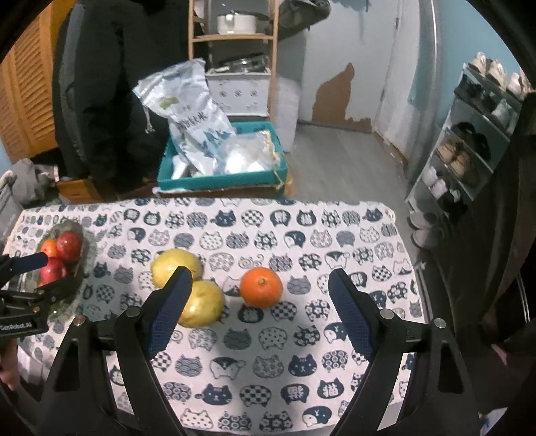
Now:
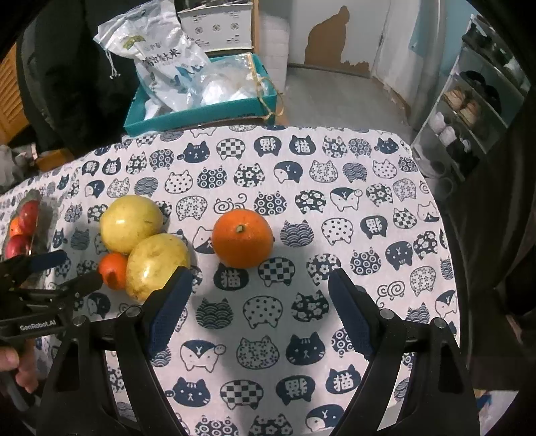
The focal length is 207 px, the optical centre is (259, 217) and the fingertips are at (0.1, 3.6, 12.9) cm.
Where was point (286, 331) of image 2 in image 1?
[289, 352]
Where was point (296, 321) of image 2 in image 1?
[296, 346]
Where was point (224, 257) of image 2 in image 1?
[249, 300]
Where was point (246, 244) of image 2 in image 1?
[265, 291]
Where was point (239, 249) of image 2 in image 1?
[260, 295]
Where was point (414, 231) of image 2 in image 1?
[388, 283]
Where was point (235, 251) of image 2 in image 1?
[257, 296]
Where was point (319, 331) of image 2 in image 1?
[312, 353]
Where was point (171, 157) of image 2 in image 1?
[205, 219]
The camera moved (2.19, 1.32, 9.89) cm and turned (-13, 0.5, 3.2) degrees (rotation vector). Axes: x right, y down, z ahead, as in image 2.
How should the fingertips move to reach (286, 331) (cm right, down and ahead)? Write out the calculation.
Match in image 1: (289, 352)
Lens distortion: too large to triangulate
Depth ≈ 19.1 cm
Right of the camera ≈ 2.9 cm
Down from the camera ≈ 11.9 cm
From the fingertips = (right, down, depth) − fingertips = (2.9, 11.9, 19.1) − (0.1, 3.6, 12.9) = (2.8, 8.3, 6.2) cm
Between the fingers? no
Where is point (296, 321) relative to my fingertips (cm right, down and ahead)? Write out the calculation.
Match in image 1: (296, 346)
Lens distortion: too large to triangulate
Depth ≈ 19.6 cm
Right of the camera ≈ 4.0 cm
Down from the camera ≈ 11.0 cm
From the fingertips = (right, down, depth) − fingertips = (4.0, 11.0, 19.6) − (0.1, 3.6, 12.9) = (3.9, 7.4, 6.7) cm
Between the fingers? no
